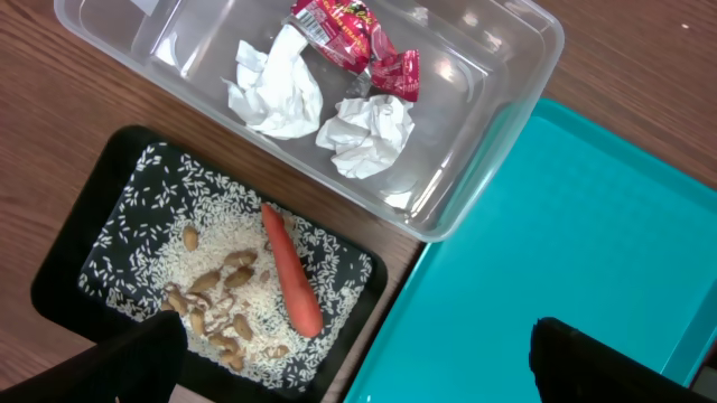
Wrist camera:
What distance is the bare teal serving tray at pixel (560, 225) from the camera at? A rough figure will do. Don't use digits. thirty-seven centimetres
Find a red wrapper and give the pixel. (359, 39)
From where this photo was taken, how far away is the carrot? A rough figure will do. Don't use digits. thirty-three centimetres
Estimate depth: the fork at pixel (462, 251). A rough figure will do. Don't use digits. not visible
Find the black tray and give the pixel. (75, 268)
